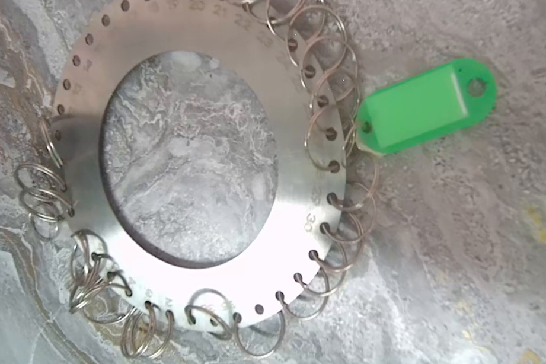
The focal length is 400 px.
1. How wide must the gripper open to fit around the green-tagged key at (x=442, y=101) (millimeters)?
Approximately 22 mm
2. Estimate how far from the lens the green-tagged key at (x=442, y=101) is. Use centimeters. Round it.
Approximately 14 cm
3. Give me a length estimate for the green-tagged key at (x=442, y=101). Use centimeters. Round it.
Approximately 5 cm
